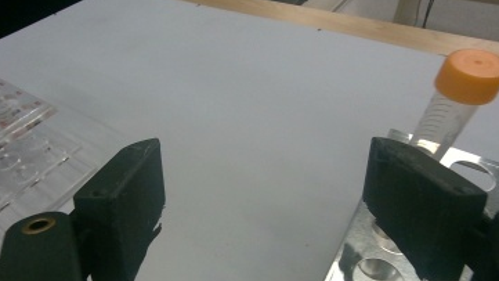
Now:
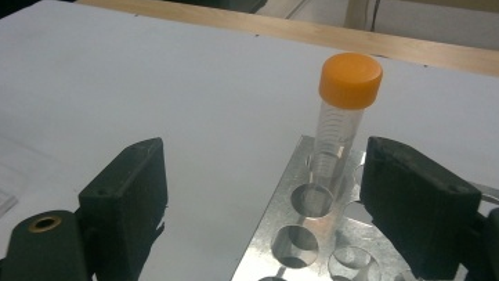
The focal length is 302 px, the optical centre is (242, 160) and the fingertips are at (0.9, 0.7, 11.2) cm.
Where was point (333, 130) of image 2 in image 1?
[435, 126]
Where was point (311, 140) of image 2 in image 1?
[402, 134]
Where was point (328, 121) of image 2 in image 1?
[432, 115]
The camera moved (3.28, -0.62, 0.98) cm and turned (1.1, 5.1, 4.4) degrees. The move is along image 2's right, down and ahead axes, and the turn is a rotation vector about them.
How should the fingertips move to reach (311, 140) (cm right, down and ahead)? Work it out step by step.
Same point in image 1: (402, 134)
Lens distortion: small
With the camera's turn undone = (402, 134) rotated by (-1.1, -5.1, -4.4) degrees = (367, 130)
Shift in x = 367 - 311 = 56 px
Pixels from centre = 367 - 242 = 125 px
Depth = (focal length * move right - pixels from centre * move ahead) / shift = (302 * 3.28 - 125 * 0.98) / 56 = (990.56 - 122.5) / 56 = 868.06 / 56 = 15.5 cm
Right of the camera = (x - centre x) * depth / focal length = (311 - 242) * 15.5 / 302 = 3.5 cm
Down from the camera = (y - centre y) * depth / focal length = (140 - 160) * 15.5 / 302 = -1.0 cm
Offset = (right, down, depth) - fingertips = (3.5, -1.0, 15.5) - (0.9, 0.7, 11.2) = (2.6, -1.7, 4.3) cm
If I closed now, would that point be between the fingertips? no
